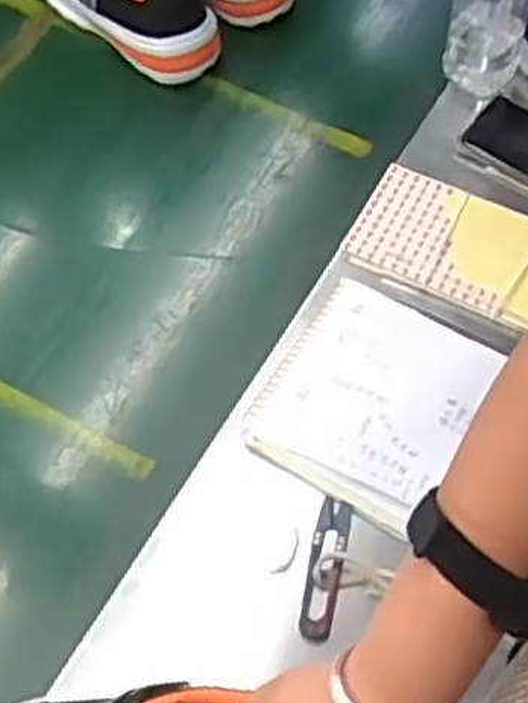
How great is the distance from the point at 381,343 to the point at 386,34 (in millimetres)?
506

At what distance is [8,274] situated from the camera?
0.79 meters

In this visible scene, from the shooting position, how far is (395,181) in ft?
2.69

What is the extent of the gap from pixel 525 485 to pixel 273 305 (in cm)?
45.5

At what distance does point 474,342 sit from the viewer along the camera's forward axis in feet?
2.40

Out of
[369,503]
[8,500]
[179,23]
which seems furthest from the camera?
[179,23]

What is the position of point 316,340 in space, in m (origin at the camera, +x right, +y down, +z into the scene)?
(0.040, -0.008, 0.728)

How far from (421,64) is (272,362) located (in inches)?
21.98

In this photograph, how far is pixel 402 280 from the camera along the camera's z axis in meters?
0.77

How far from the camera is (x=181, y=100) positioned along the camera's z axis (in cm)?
92.5

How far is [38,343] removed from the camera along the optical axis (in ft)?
2.56

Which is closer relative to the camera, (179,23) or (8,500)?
(8,500)

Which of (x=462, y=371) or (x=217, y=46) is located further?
(x=217, y=46)

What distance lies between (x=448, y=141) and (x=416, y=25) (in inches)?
9.35

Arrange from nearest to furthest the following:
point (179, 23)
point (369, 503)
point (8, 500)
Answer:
point (369, 503) → point (8, 500) → point (179, 23)

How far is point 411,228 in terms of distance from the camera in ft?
2.60

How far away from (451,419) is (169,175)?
1.028 ft

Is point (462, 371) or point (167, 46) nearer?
point (462, 371)

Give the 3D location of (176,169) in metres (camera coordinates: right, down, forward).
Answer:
(-0.072, -0.153, 0.823)

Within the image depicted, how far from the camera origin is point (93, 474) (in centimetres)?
76.9

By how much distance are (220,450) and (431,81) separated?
0.65 meters

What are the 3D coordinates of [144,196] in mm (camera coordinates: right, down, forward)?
(-97, -128, 811)

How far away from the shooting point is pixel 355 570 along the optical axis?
0.65m
